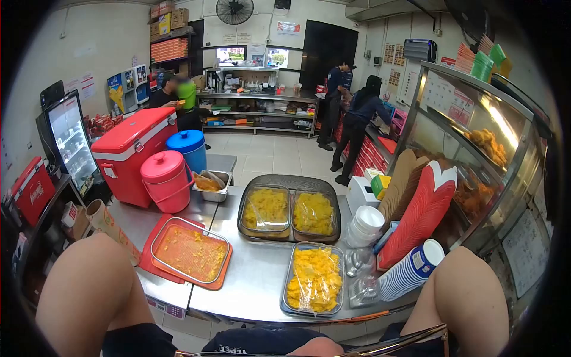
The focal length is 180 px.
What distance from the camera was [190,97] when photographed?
8.232 ft

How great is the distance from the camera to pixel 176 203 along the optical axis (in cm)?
80.7

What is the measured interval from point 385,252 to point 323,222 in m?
0.311

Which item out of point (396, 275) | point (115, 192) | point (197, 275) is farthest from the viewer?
point (115, 192)

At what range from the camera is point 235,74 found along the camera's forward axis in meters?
3.116

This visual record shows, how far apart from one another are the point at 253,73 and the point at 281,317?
3630 millimetres

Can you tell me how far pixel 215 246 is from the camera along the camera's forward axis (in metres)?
0.688

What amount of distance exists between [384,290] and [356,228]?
0.291 m

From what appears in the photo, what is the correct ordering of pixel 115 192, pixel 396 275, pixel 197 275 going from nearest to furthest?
pixel 396 275 < pixel 197 275 < pixel 115 192

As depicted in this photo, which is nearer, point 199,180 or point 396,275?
point 396,275

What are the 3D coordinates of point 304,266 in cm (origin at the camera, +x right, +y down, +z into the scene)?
(9.4, 31.9, 62.4)

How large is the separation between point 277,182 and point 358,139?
52.85 inches

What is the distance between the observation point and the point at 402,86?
1.857 meters

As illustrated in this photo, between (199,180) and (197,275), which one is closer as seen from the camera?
(197,275)

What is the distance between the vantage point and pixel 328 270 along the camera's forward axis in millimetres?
610

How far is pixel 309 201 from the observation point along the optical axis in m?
0.894

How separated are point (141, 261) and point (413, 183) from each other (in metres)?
1.110

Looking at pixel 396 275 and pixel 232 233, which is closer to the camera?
pixel 396 275

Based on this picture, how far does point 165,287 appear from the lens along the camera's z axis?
515mm

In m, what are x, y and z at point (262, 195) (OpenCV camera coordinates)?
(-0.081, 0.075, 0.903)

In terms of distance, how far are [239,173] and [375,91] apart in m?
1.961

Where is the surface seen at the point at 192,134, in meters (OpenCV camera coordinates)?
(-0.456, -0.241, 0.875)

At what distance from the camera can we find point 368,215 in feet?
2.268
